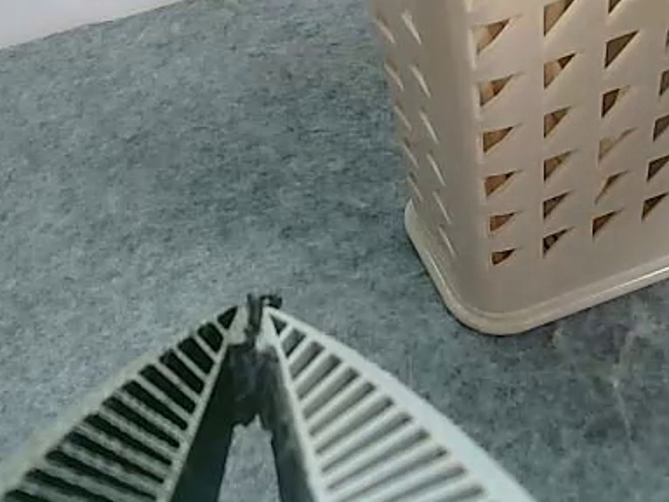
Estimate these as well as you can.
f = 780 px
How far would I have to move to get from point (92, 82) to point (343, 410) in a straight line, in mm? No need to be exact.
351 mm
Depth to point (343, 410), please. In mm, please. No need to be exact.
103 mm
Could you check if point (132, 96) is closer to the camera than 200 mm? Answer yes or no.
no
